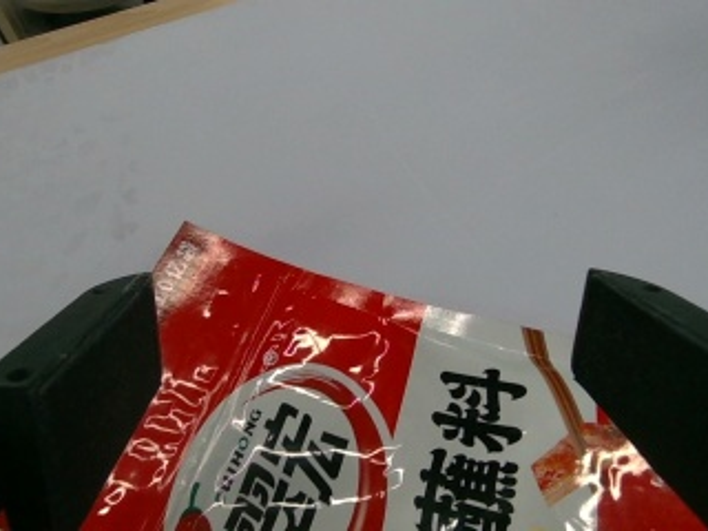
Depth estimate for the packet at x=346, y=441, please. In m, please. 0.155 meters
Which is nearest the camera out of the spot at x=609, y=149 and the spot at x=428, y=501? The spot at x=428, y=501
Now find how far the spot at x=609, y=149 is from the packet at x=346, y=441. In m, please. 0.199 meters
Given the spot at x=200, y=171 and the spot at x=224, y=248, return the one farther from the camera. The spot at x=200, y=171
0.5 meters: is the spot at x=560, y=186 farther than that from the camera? No
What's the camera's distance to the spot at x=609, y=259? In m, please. 0.209 meters
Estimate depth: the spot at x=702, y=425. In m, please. 0.073 meters
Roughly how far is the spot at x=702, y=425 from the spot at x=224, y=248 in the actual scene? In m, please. 0.158 meters
